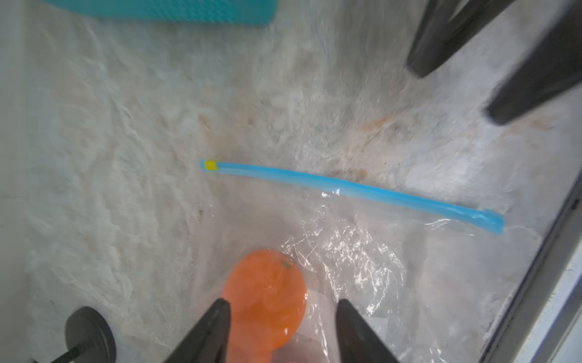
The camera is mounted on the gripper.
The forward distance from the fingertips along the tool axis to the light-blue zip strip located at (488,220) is 71 millimeters.
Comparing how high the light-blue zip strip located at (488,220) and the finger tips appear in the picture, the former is higher.
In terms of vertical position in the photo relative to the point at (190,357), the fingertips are further up.
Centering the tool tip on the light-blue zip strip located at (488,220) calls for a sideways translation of 163 millimeters to the right.
